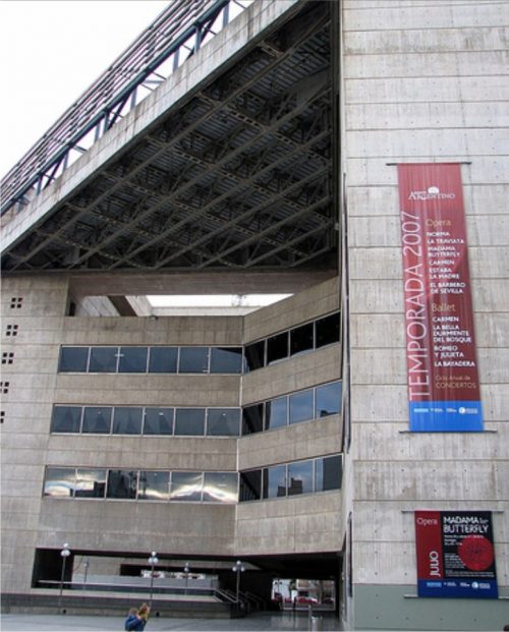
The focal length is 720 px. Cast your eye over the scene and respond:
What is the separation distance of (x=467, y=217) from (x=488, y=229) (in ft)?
2.21

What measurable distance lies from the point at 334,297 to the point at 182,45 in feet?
43.7

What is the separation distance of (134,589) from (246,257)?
18654mm

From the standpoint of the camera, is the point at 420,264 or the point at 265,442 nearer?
the point at 420,264

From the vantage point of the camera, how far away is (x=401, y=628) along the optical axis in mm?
17297

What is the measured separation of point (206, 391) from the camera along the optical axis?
3853cm

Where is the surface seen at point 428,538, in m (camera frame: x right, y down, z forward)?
(4.29, 5.52, 17.81)

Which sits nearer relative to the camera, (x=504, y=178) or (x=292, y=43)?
(x=504, y=178)

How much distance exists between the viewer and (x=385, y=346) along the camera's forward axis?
19.8 meters

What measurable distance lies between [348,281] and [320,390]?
1364cm

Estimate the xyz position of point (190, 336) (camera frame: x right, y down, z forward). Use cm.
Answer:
(-351, 112, 3969)

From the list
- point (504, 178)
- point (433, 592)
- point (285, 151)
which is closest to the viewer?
point (433, 592)

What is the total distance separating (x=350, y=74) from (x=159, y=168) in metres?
14.1

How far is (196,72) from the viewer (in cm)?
2814

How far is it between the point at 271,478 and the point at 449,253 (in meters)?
18.0

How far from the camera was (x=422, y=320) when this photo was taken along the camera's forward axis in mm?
19781

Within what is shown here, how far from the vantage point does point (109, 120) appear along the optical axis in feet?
113

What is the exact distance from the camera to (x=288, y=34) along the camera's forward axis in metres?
26.4

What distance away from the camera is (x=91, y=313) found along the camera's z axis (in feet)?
150

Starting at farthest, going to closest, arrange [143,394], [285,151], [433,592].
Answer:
[143,394], [285,151], [433,592]

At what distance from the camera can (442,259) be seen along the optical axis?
66.7 feet

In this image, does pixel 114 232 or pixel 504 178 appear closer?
pixel 504 178

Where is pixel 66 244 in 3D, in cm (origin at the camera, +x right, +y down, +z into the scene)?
(-1078, -409, 4131)
